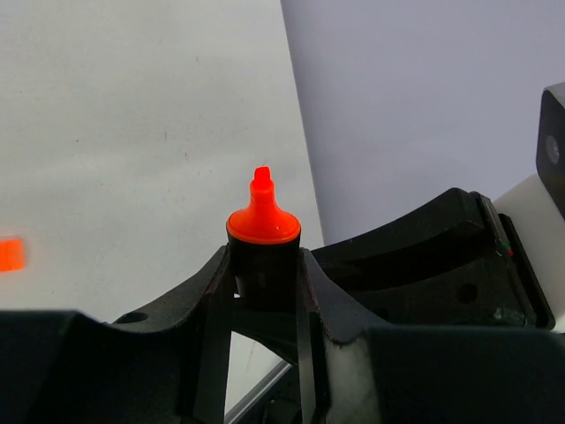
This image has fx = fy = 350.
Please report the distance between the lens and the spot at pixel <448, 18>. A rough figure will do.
50 centimetres
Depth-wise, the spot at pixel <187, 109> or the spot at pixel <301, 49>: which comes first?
The spot at pixel <187, 109>
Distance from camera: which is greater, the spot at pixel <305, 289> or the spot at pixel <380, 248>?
The spot at pixel <380, 248>
